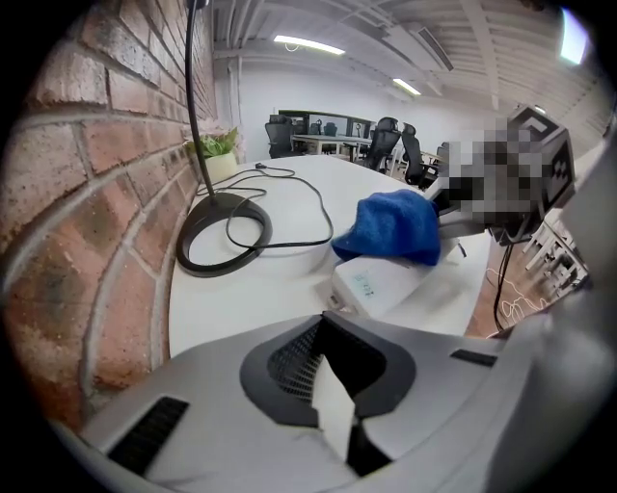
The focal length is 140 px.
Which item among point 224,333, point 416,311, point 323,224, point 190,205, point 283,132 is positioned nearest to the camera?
point 224,333

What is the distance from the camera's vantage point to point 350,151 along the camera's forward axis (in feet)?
6.032

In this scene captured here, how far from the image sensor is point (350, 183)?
0.378 metres

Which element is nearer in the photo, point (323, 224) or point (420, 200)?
point (420, 200)

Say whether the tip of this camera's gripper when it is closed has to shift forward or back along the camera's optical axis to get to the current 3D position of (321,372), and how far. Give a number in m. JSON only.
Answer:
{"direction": "back", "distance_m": 0.022}

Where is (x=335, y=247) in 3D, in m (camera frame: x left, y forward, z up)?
(-0.015, 0.147, -0.007)

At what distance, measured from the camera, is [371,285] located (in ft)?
0.363

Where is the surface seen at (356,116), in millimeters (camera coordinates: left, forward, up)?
(-1021, 3388, 3639)

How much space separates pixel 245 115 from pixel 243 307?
3887 mm

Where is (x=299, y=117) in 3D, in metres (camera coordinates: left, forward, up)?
(0.553, 3.042, 3.154)

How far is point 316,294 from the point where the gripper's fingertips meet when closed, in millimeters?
30

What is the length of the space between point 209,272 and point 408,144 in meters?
2.346

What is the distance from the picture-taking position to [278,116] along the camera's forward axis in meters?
2.161

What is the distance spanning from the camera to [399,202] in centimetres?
13.1

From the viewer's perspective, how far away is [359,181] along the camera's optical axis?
1.315 ft

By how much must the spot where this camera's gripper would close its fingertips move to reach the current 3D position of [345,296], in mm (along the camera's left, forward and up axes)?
(-12, 4, 8)

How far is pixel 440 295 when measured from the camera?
0.135 metres

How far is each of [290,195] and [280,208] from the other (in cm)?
5.7

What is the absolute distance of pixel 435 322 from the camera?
11.2 cm

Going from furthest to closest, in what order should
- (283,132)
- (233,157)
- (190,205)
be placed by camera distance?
(283,132) → (233,157) → (190,205)

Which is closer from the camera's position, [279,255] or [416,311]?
[416,311]

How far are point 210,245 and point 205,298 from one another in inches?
3.46

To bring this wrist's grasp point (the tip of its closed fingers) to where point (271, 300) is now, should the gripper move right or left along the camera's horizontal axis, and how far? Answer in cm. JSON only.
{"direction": "left", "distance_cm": 5.5}

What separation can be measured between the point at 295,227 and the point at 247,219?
89 mm

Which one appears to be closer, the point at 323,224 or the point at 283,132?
the point at 323,224

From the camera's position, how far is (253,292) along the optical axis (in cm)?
13.4

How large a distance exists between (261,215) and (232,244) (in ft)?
0.204
